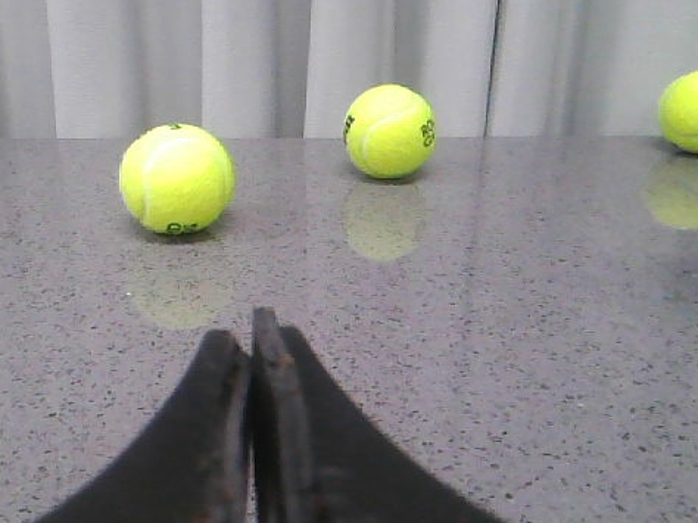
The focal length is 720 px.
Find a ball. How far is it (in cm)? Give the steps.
Pixel: (177, 170)
Edges: (120, 179), (234, 179)
Span in pixels = 234 - 120 = 114 px
Physical span ~ 7.1 cm
Distance from the camera = focal length * physical span / span in pixels = 720 * 7.1 / 114 = 44.8 cm
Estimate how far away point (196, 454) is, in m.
0.080
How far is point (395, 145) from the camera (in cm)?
52.3
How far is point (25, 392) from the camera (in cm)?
29.8
